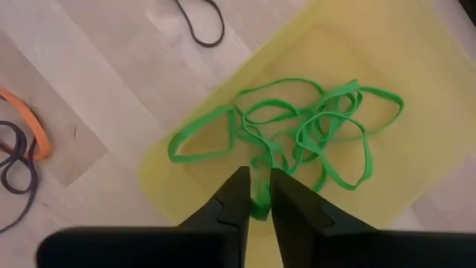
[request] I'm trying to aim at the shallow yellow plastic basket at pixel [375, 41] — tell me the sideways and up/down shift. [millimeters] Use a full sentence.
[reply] 100 mm to the right and 59 mm up should do it.
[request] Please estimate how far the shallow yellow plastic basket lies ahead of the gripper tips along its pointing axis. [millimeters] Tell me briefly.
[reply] Close to 115 mm.
